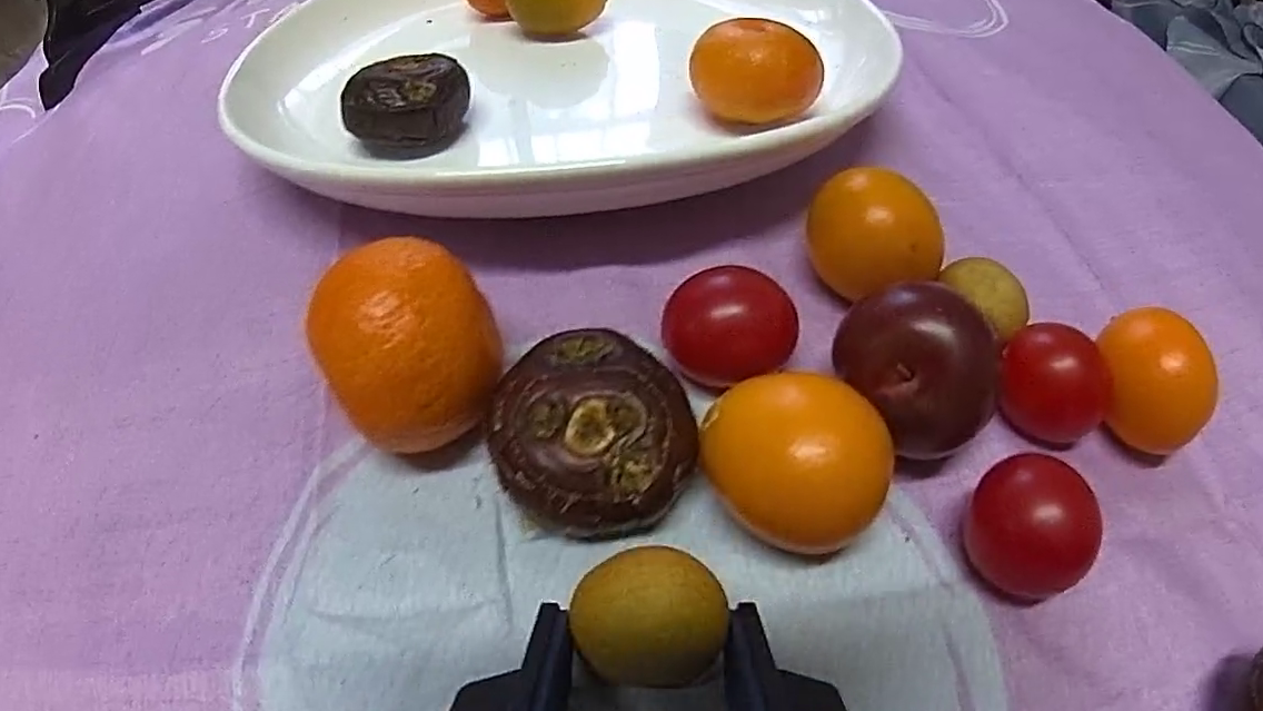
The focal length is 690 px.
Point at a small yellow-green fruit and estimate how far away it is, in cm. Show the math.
Position in the image: (650, 631)
Opposite edges: (568, 616), (728, 616)
Size in the image = 728 - 568 = 160 px
True size: about 2.7 cm
Depth = focal length * true size / size in the image = 690 * 2.7 / 160 = 11.6 cm
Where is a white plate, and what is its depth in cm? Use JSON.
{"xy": [301, 92], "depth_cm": 22.2}
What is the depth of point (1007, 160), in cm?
21.7
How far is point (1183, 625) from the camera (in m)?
0.126
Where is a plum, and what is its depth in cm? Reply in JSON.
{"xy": [917, 368], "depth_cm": 12.7}
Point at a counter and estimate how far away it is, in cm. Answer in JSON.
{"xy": [100, 393], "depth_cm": 15.6}
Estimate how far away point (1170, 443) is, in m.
0.139
